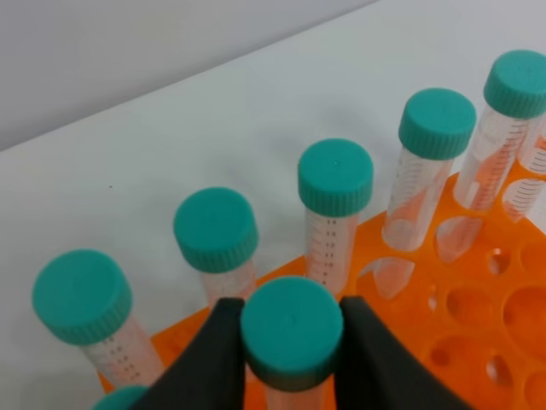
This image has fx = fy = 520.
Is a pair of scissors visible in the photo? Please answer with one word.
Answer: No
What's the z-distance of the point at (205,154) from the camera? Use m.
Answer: 0.305 m.
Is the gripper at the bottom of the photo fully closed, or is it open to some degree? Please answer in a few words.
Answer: Partly open, around a teal cap.
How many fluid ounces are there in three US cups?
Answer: Three US cups contain 24 US fluid ounces.
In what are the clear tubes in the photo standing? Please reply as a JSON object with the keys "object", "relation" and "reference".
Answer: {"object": "clear tubes", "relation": "in", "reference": "orange rack"}
